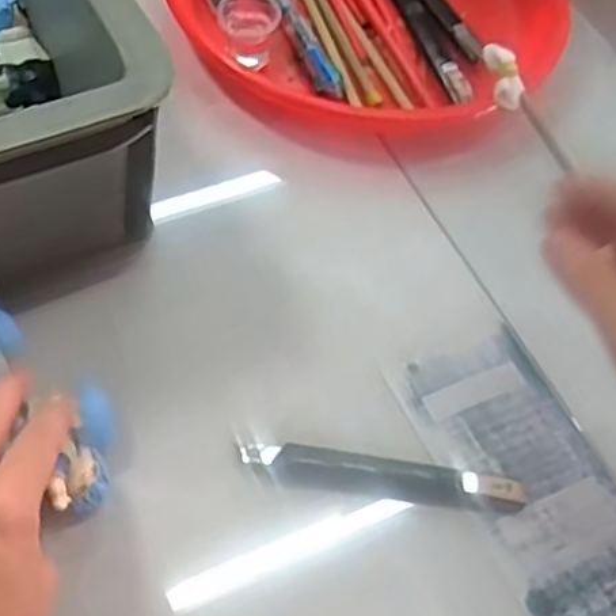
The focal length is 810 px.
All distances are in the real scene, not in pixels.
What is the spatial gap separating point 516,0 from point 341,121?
0.177 metres

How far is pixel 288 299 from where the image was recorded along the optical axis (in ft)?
1.458

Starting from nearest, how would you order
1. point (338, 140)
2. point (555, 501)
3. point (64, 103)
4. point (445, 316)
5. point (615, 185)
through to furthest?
1. point (64, 103)
2. point (615, 185)
3. point (555, 501)
4. point (445, 316)
5. point (338, 140)

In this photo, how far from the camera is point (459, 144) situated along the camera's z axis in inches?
20.11

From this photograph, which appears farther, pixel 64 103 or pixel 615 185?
pixel 615 185

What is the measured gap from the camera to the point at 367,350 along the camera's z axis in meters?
0.436

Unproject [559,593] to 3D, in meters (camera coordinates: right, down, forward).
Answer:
(0.115, 0.132, 0.385)

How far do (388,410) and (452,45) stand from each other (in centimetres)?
26.8

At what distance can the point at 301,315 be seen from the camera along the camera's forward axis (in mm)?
440

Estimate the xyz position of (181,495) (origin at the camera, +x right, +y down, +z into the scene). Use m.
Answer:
(-0.059, 0.087, 0.368)

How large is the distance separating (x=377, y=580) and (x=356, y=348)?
0.399ft

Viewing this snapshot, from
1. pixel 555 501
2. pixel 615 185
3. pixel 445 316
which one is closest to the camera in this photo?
pixel 615 185

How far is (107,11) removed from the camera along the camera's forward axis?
1.161ft

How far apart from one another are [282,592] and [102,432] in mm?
110

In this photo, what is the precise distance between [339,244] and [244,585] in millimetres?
203

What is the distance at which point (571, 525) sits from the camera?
0.403 meters

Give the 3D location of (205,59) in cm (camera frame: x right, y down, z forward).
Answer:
(-6.5, -15.7, 51.8)

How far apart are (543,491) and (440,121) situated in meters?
0.229

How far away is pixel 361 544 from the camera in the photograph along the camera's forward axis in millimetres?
376

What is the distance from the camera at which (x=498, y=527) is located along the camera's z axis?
395 mm

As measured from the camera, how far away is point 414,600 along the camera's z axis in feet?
1.214

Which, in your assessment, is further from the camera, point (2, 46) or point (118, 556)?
point (2, 46)

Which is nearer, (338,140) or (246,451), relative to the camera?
(246,451)
